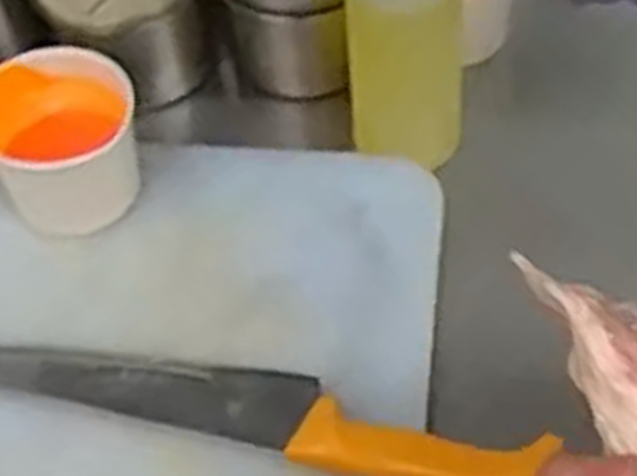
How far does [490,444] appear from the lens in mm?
689

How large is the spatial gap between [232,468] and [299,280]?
0.122 m

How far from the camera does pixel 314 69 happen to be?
0.873 meters

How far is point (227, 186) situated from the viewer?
793 millimetres

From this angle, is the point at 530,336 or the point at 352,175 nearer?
the point at 530,336

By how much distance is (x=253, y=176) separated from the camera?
2.628 ft

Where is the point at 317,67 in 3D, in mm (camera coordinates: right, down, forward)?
(-1, -115, 872)

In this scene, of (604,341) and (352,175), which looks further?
(352,175)

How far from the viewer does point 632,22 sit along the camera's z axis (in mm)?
929

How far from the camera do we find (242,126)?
91.5cm

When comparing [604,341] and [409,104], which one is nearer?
[604,341]

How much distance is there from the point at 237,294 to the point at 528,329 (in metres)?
0.167

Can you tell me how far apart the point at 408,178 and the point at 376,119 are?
0.046 metres

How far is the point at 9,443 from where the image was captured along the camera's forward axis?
697mm

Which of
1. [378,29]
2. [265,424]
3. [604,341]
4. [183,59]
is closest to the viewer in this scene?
[604,341]

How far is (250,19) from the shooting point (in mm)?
854

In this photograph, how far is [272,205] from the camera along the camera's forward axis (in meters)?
0.782

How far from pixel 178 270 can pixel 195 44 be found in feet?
0.599

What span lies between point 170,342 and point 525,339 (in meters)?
0.199

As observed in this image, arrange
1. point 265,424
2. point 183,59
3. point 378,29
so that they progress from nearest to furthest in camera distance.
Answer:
point 265,424 → point 378,29 → point 183,59

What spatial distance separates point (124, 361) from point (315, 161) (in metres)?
0.176

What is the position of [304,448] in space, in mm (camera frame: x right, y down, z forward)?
(-7, 110, 682)

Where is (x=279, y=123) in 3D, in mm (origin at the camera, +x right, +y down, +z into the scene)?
(-28, -82, 923)
